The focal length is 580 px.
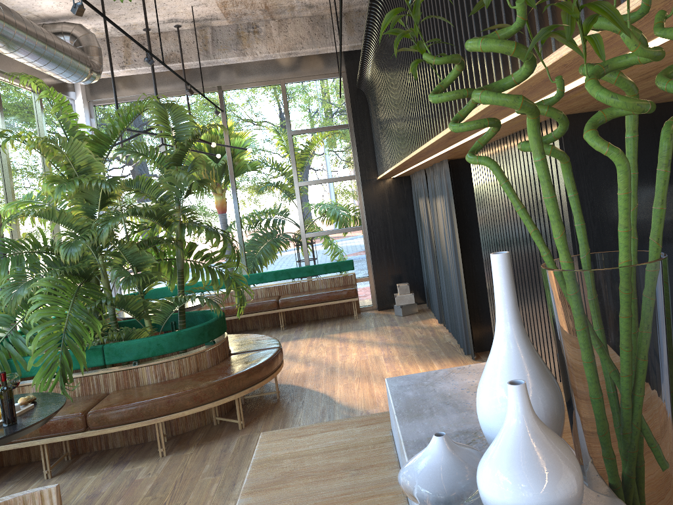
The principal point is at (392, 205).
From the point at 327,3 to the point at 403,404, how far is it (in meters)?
7.27

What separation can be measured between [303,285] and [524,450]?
27.6ft

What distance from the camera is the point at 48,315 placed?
14.8ft

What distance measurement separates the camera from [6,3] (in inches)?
257

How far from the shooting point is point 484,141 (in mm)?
1106

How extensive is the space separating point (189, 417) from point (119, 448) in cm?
56

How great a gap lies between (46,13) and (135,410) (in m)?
5.13

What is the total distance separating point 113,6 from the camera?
701 centimetres

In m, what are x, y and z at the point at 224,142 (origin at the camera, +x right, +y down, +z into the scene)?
(-2.62, -0.99, 9.10)

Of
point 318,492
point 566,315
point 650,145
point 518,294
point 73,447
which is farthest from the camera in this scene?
point 73,447

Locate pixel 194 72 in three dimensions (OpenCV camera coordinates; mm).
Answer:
(-3042, -2053, 8957)

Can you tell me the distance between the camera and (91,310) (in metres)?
6.00

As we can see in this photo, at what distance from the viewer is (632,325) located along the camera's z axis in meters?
0.89

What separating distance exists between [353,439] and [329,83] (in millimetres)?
8056

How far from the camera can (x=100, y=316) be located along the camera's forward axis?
573 centimetres

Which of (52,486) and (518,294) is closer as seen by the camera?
(52,486)

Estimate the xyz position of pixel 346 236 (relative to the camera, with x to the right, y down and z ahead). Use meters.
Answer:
(-0.72, 0.49, 9.27)

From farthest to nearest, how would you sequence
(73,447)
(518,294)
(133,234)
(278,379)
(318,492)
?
(278,379) → (133,234) → (73,447) → (518,294) → (318,492)

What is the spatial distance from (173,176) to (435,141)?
304cm

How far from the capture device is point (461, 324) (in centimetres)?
603

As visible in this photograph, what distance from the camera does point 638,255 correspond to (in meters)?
1.03

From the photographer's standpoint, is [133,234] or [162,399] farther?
[133,234]

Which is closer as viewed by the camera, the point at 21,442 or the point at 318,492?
the point at 318,492
